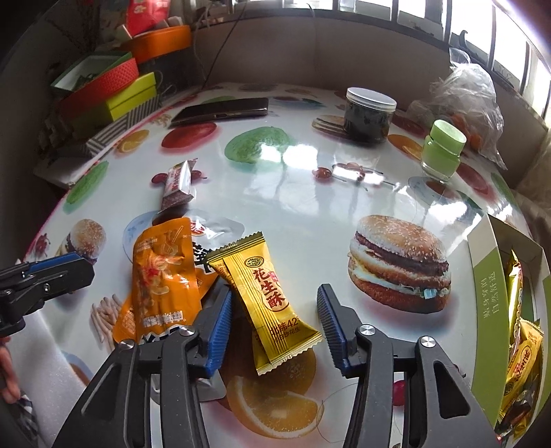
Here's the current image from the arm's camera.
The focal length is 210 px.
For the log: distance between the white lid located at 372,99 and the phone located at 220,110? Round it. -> 0.23 m
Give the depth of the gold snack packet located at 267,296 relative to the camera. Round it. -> 0.11 m
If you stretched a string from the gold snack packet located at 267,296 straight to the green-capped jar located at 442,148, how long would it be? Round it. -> 0.25 m
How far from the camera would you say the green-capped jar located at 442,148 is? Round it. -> 0.18 m
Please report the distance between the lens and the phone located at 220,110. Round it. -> 0.29 m
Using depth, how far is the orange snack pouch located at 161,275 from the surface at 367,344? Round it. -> 0.12 m
